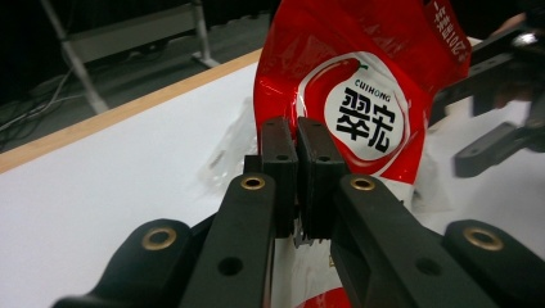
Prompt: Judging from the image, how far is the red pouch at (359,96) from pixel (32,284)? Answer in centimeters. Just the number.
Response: 32.2

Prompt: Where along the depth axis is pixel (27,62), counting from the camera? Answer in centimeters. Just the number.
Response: 161.1

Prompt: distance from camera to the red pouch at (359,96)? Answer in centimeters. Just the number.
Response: 14.9

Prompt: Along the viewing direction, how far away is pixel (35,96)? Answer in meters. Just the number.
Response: 1.686

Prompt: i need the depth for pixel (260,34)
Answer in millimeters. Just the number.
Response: 2305

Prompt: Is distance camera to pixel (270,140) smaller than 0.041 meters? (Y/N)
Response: N

